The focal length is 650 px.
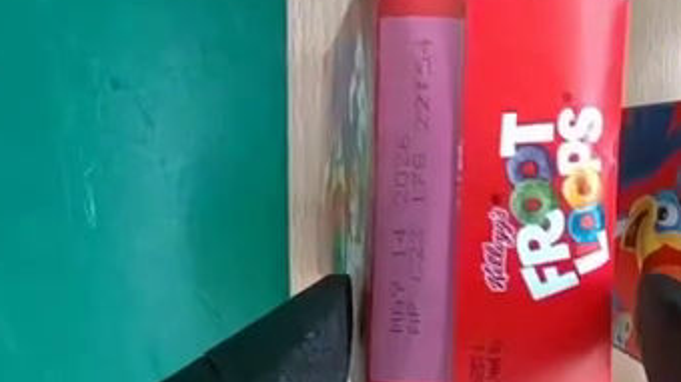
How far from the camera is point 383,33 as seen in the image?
98mm

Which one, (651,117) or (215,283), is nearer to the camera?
(651,117)

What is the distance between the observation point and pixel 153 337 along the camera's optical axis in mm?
262

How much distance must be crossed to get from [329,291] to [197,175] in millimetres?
169

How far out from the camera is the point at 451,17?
0.316ft

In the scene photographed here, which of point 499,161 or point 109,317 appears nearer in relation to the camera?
point 499,161

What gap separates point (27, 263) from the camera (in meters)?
0.257

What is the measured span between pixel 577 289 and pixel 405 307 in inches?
1.06

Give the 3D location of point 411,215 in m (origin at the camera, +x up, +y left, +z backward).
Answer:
(-0.004, -0.011, -0.099)

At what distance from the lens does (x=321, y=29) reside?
0.698 feet

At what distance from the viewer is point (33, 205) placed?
10.08 inches

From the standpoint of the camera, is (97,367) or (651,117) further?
(97,367)

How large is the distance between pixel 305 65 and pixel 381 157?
120 mm

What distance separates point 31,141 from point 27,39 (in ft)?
0.118

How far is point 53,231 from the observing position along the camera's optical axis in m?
0.257

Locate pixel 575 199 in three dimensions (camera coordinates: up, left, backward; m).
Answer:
(-0.001, -0.036, -0.097)

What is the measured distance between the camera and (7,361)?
259mm

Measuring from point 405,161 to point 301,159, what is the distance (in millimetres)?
119

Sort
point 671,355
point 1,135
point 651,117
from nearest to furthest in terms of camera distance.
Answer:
point 671,355 → point 651,117 → point 1,135

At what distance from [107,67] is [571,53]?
0.199m

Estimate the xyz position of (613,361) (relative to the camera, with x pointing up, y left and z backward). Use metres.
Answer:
(-0.063, -0.101, -0.228)

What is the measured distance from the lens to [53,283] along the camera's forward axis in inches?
10.16

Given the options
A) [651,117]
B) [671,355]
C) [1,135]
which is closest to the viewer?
[671,355]
